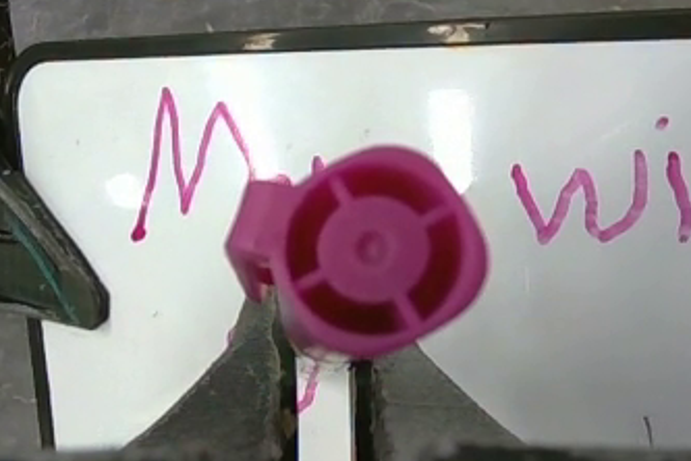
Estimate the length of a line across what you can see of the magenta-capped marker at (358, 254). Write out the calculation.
Real size: about 1.6 cm
Edges: (333, 165), (386, 351)
Apparent size = sqrt((386 - 333)^2 + (351 - 165)^2) = 193 px
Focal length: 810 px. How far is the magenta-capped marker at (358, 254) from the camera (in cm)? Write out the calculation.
Depth = focal length * real size / apparent size = 810 * 1.6 / 193 = 6.7 cm
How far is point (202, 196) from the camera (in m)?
0.217
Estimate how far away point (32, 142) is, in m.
0.248
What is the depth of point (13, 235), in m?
0.249
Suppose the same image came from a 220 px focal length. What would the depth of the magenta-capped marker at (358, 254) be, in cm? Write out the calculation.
Depth = focal length * real size / apparent size = 220 * 1.6 / 193 = 1.8 cm
